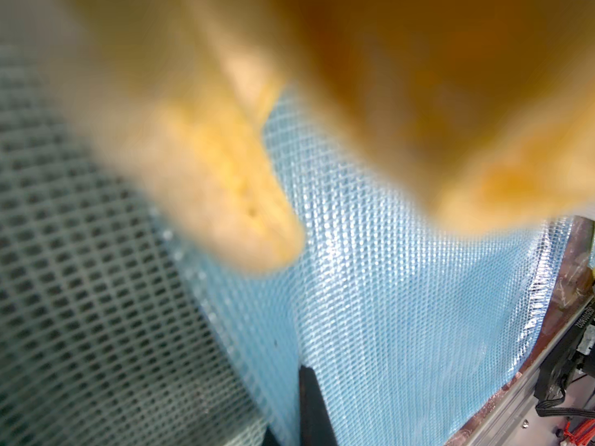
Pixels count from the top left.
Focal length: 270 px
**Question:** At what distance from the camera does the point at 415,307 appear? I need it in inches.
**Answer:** It's 4.7 in away.

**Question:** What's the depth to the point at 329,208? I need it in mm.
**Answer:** 86 mm from the camera.

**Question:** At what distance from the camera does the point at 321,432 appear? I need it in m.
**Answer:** It's 0.066 m away.

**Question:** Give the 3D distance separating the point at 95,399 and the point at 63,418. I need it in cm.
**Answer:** I'd say 0.7 cm.

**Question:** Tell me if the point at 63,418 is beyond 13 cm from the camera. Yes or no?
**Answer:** no

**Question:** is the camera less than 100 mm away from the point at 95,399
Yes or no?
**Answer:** yes

